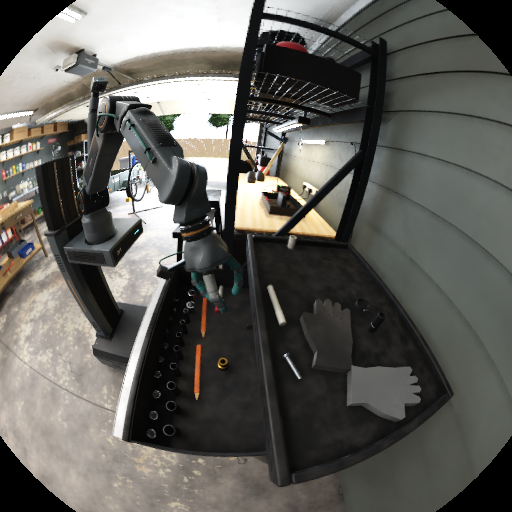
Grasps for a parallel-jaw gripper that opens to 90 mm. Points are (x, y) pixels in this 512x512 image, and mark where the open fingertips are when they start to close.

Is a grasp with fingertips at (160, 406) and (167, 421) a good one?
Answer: No

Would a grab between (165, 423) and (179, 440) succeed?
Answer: Yes

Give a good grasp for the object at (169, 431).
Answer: [[171, 440], [175, 422]]

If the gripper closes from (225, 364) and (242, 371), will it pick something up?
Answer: No

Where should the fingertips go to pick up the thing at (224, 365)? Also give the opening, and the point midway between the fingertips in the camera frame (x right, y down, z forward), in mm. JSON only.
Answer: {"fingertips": [[214, 366], [232, 366]], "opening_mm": 50, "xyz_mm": [-90, 309, 460]}

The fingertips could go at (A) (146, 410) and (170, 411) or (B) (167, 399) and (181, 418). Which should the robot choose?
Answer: B

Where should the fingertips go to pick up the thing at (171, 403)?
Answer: [[169, 414], [180, 401]]

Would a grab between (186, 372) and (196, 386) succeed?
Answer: No

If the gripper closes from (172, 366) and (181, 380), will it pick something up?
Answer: Yes

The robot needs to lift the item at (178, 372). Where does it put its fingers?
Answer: [[169, 376], [184, 368]]

